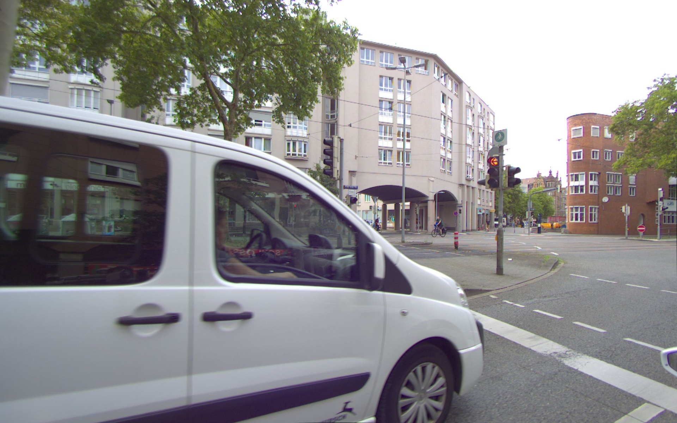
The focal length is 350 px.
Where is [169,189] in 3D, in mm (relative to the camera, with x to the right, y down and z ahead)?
(-783, -107, 1580)

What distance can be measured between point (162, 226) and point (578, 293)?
25.1ft

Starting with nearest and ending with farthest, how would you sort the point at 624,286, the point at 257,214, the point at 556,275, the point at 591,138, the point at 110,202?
1. the point at 110,202
2. the point at 257,214
3. the point at 624,286
4. the point at 556,275
5. the point at 591,138

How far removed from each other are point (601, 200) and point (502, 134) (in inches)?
2224

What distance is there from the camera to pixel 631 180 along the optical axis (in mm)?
55493

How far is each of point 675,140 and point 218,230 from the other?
5160 cm

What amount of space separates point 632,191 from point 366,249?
7116 centimetres

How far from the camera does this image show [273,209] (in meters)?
3.46

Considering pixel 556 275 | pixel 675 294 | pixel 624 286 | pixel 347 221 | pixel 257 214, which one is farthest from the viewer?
pixel 556 275

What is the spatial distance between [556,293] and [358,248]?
6.44 metres

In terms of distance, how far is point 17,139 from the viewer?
132 cm

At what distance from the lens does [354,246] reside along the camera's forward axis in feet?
6.64

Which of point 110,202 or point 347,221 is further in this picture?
point 347,221

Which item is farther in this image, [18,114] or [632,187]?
[632,187]

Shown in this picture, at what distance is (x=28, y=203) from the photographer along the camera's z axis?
49.9 inches

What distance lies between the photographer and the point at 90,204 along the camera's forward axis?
147 centimetres

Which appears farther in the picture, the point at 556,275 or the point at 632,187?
the point at 632,187

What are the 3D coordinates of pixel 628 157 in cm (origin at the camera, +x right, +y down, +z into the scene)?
(3114, -587, 3758)

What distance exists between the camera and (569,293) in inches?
264

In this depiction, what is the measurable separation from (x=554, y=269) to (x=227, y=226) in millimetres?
10495

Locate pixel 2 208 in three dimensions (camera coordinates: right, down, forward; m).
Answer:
(-1.36, -0.02, 1.39)

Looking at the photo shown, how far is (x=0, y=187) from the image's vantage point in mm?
1256

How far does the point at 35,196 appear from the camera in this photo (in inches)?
51.1
